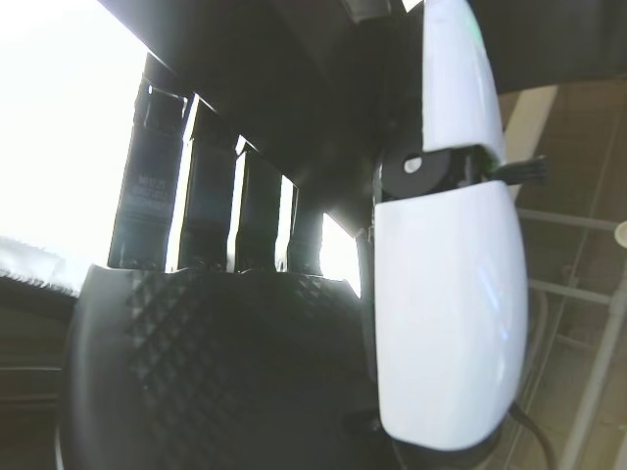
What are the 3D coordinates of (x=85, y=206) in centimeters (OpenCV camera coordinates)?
(-25.5, -5.6, 34.3)

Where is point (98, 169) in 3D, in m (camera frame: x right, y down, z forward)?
(-0.237, -0.093, 0.337)

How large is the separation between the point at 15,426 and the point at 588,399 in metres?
2.278

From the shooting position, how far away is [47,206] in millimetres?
321

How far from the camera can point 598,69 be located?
827 millimetres

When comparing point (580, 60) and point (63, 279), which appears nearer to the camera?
point (63, 279)

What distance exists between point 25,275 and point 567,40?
119.9 centimetres

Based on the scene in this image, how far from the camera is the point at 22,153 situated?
11.44 inches

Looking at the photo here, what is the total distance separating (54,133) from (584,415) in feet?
7.656

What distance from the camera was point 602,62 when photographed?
32.02 inches

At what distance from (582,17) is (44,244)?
3.847 feet

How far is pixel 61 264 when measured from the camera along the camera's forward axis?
1.155ft

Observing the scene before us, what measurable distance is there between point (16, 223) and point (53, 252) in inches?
1.72

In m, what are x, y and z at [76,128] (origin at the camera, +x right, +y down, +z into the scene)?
(-0.241, -0.127, 0.311)

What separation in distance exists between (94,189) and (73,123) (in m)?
0.067

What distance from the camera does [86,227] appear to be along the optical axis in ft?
1.157

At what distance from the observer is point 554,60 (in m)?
0.842

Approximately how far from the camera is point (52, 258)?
344 mm

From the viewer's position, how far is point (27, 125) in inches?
11.26
